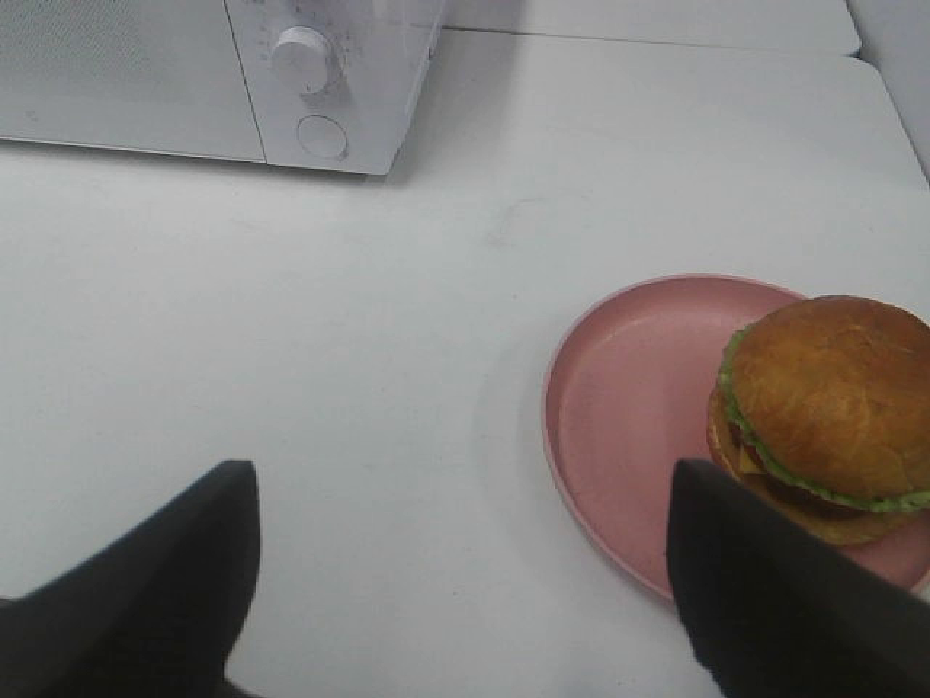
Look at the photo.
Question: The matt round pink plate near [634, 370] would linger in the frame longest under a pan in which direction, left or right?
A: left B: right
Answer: B

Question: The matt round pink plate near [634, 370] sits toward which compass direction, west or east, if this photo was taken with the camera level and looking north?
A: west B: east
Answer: B

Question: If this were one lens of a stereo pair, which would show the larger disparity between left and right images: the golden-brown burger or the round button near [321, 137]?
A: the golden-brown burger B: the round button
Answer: A

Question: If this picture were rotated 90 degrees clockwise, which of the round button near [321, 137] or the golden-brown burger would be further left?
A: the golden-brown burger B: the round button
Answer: A

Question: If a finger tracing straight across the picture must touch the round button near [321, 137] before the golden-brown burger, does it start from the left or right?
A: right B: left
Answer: B

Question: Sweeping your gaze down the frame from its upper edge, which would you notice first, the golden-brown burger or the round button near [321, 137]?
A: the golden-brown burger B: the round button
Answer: B

